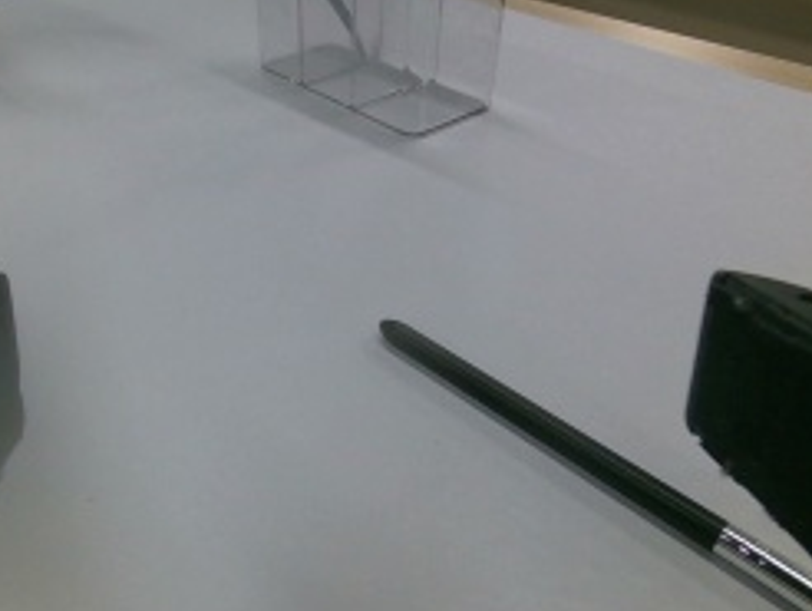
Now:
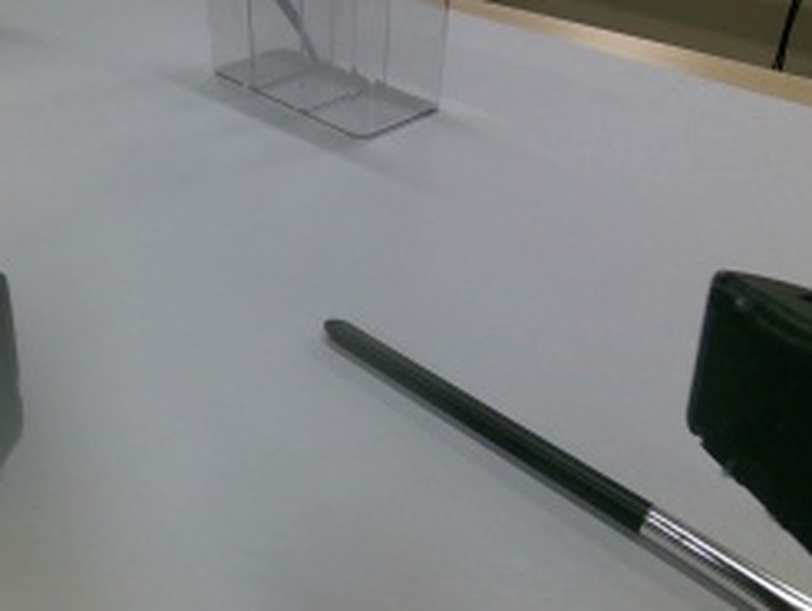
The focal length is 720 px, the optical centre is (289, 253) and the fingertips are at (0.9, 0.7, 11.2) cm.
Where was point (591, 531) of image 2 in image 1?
[662, 549]
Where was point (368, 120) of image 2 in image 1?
[418, 118]
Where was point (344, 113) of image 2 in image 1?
[394, 110]
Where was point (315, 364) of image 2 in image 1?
[367, 365]
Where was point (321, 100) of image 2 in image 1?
[371, 97]
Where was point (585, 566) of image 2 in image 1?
[657, 583]
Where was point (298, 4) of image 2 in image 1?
[351, 0]
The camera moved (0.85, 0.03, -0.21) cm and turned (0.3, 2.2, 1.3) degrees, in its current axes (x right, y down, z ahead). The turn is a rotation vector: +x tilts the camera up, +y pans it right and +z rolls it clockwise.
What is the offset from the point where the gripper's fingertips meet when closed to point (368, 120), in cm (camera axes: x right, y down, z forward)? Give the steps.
Match in image 1: (418, 118)
Lens distortion: small
With the camera's turn undone = (418, 118) rotated by (-0.3, -2.2, -1.3) degrees = (387, 120)
Disparity in x = 387 - 368 = 19 px
Pixels from centre = 387 - 289 = 98 px
Depth = (focal length * move right - pixels from centre * move ahead) / disparity = (720 * 0.85 - 98 * (-0.21)) / 19 = (612 - (-20.58)) / 19 = 632.58 / 19 = 33.3 cm
Right of the camera = (x - centre x) * depth / focal length = (368 - 289) * 33.3 / 720 = 3.7 cm
Down from the camera = (y - centre y) * depth / focal length = (120 - 253) * 33.3 / 720 = -6.2 cm
From the fingertips = (right, down, depth) - fingertips = (3.7, -6.2, 33.3) - (0.9, 0.7, 11.2) = (2.8, -6.9, 22.1) cm
Would the fingertips close on that exact spot? no
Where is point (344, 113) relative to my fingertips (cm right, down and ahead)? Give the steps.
Match in image 1: (394, 110)
Lens distortion: small
With the camera's turn undone = (394, 110) rotated by (-0.3, -2.2, -1.3) degrees = (363, 113)
Disparity in x = 363 - 344 = 19 px
Pixels from centre = 363 - 289 = 74 px
Depth = (focal length * move right - pixels from centre * move ahead) / disparity = (720 * 0.85 - 74 * (-0.21)) / 19 = (612 - (-15.54)) / 19 = 627.54 / 19 = 33.0 cm
Right of the camera = (x - centre x) * depth / focal length = (344 - 289) * 33.0 / 720 = 2.5 cm
Down from the camera = (y - centre y) * depth / focal length = (113 - 253) * 33.0 / 720 = -6.4 cm
From the fingertips = (right, down, depth) - fingertips = (2.5, -6.4, 33.0) - (0.9, 0.7, 11.2) = (1.6, -7.1, 21.8) cm
Would the fingertips close on that exact spot? no
